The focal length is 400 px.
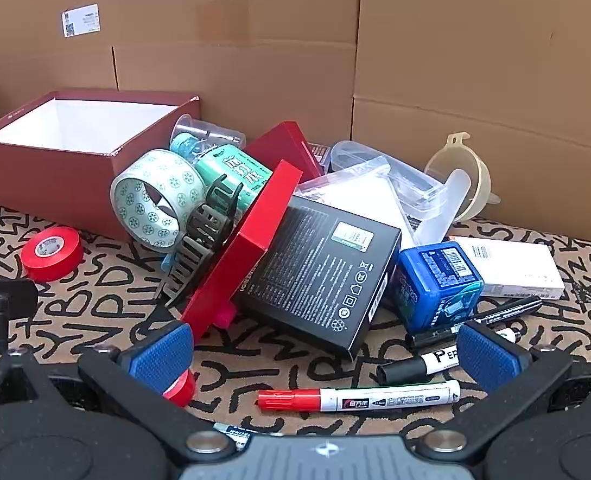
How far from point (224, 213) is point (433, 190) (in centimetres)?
19.5

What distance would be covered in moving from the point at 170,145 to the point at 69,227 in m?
0.151

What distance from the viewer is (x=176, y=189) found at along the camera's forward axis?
0.346 m

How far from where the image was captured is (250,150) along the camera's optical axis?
1.384ft

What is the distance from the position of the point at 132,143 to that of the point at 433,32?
336 millimetres

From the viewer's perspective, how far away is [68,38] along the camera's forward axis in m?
0.491

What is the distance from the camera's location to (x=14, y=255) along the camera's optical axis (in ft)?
1.296

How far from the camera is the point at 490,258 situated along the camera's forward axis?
0.364 m

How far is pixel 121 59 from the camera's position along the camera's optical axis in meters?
0.492

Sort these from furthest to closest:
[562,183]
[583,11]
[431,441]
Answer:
[562,183]
[583,11]
[431,441]

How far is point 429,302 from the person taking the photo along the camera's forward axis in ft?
0.942

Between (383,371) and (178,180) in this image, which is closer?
(383,371)

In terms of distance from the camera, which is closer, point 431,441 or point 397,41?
point 431,441

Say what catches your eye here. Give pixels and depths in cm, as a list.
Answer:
- white box [515, 268]: 35.1 cm
- red tape roll [52, 253]: 37.6 cm
- black marker [417, 366]: 27.3 cm
- black box [325, 266]: 29.3 cm
- blue cube [439, 285]: 28.9 cm
- red tray [243, 249]: 23.1 cm

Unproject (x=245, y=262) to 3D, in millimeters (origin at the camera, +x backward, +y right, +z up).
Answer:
(-237, -29, -13)

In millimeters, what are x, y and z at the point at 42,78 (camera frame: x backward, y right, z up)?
(-548, -435, 266)

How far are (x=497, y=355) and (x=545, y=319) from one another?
289mm

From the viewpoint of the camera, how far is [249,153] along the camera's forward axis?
423 millimetres
